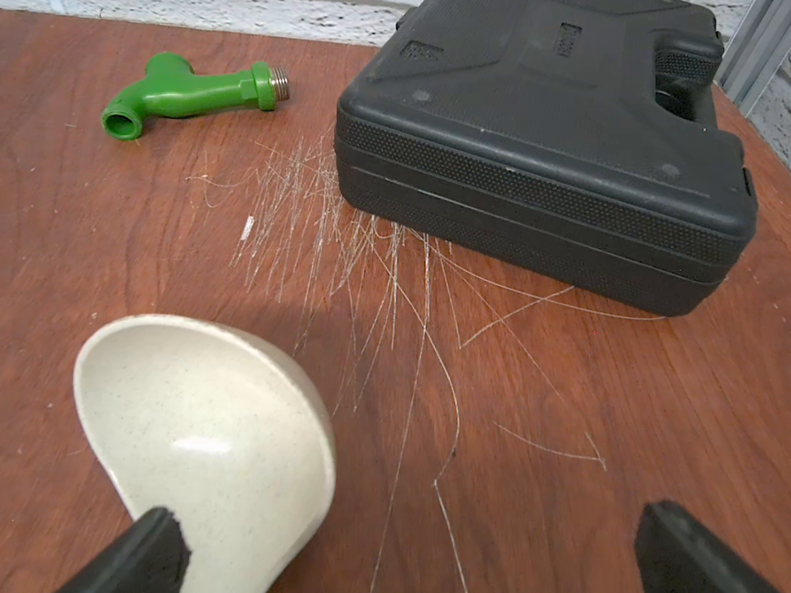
How far is the green tap fitting from the end effector fingertips?
A: 0.274 meters
B: 0.187 meters
C: 0.128 meters
-> A
